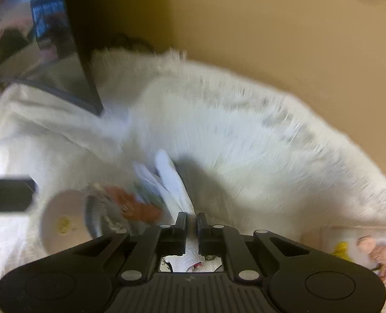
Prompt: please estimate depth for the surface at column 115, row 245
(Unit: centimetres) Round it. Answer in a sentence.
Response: The distance from the camera to the surface at column 115, row 245 is 7cm.

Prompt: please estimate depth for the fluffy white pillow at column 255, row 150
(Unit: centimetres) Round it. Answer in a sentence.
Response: The distance from the camera to the fluffy white pillow at column 255, row 150 is 22cm.

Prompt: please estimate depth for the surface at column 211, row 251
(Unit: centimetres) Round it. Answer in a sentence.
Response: The distance from the camera to the surface at column 211, row 251 is 9cm.

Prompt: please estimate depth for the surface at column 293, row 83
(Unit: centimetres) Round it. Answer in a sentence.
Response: The distance from the camera to the surface at column 293, row 83 is 20cm.

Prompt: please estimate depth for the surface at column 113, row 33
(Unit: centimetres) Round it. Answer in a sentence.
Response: The distance from the camera to the surface at column 113, row 33 is 26cm.

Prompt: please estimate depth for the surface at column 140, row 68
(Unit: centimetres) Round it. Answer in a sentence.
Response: The distance from the camera to the surface at column 140, row 68 is 24cm.

